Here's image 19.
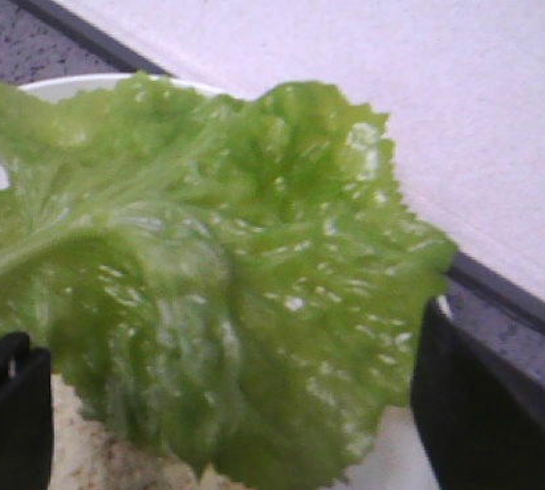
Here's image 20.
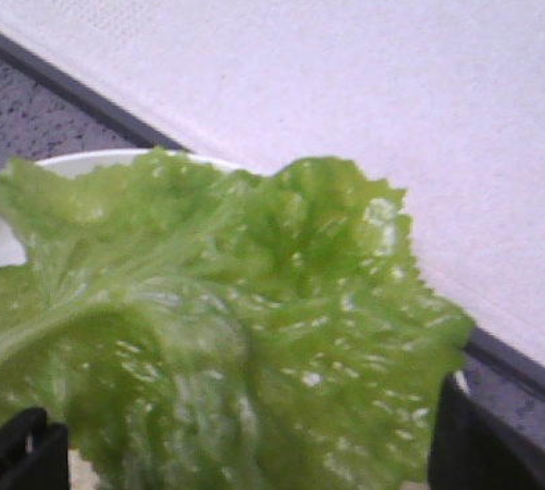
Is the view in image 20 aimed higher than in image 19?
Yes
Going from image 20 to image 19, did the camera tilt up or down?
Down
